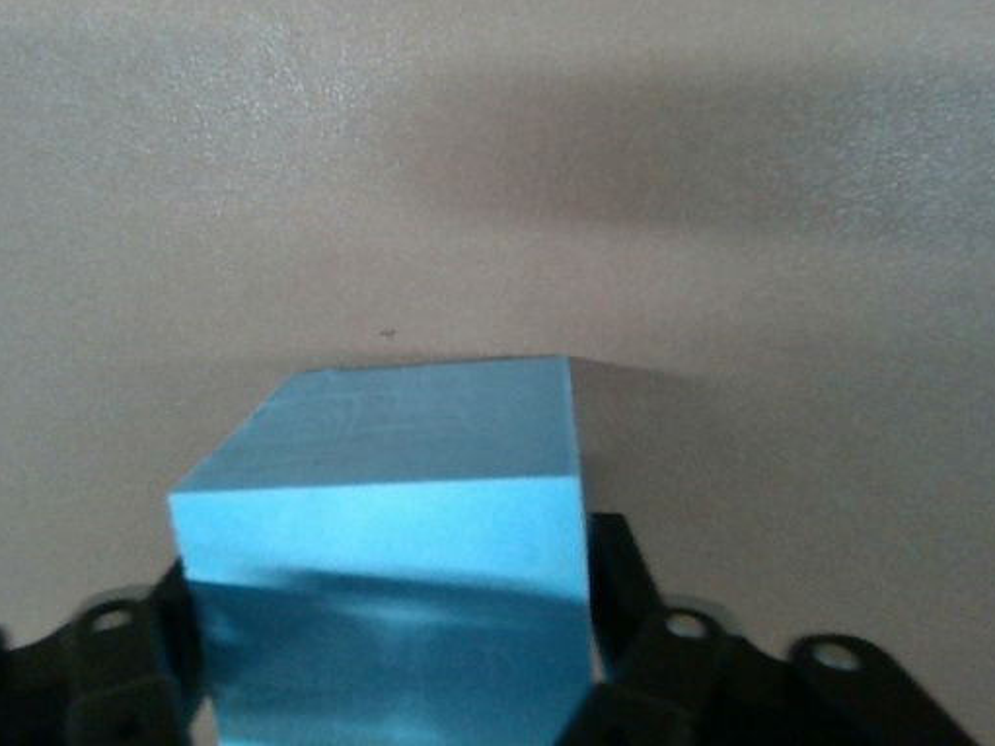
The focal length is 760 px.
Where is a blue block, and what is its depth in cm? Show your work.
Position in the image: (380, 536)
Edges: (186, 573), (584, 549)
Apparent span = √((584 - 186)² + (573 - 549)²) = 399 px
Real span ≈ 6.1 cm
Distance = focal length · real span / apparent span = 760 · 6.1 / 399 = 11.6 cm
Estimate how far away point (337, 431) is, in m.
0.130
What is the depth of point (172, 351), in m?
0.161
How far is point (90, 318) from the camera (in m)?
0.161
